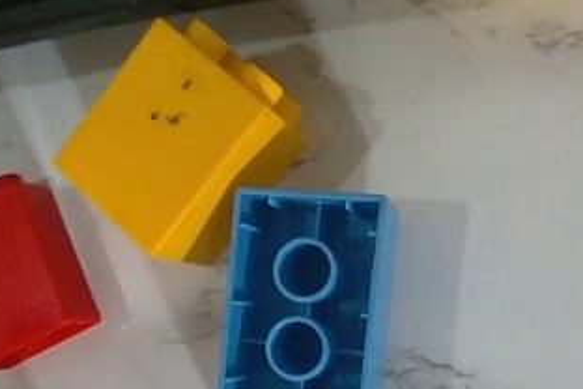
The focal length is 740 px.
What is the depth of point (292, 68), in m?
0.174
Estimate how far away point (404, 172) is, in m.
0.165
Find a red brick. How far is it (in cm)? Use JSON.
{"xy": [12, 272], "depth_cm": 17.8}
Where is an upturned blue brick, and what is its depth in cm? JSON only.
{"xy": [299, 345], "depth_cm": 15.4}
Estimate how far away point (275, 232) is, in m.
0.157
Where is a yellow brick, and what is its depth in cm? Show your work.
Position in the image: (174, 135)
Edges: (119, 227), (248, 60)
Apparent size = sqrt((248 - 119)^2 + (227 - 60)^2) = 211 px
Physical size ≈ 4.3 cm
Depth = focal length * physical size / apparent size = 740 * 4.3 / 211 = 15.1 cm
